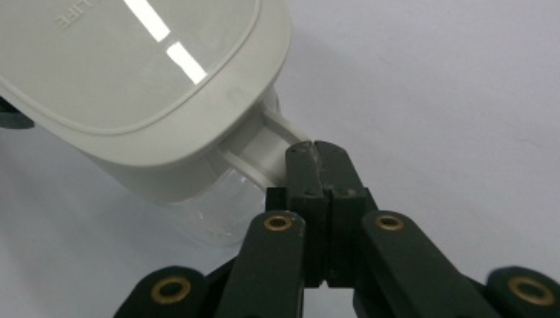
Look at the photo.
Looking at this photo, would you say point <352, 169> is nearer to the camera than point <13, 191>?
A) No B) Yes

B) Yes

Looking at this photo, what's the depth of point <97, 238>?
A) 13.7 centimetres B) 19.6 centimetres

B) 19.6 centimetres

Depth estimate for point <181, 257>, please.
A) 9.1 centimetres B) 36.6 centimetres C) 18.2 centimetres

C) 18.2 centimetres

